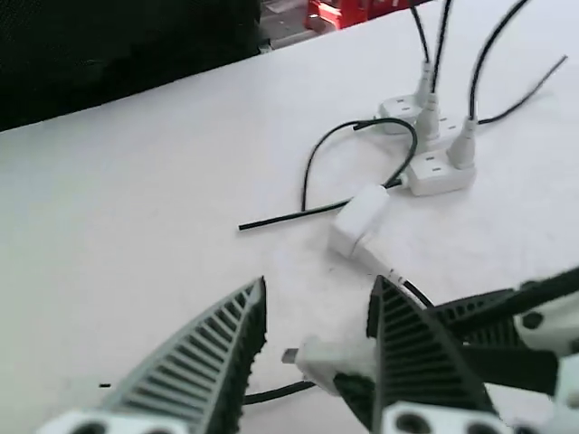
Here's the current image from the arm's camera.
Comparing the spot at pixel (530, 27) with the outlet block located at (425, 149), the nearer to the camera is the outlet block located at (425, 149).
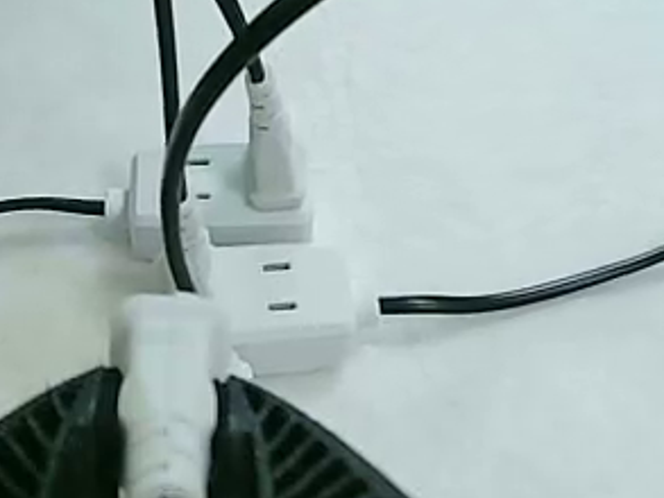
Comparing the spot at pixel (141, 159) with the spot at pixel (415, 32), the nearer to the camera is the spot at pixel (141, 159).
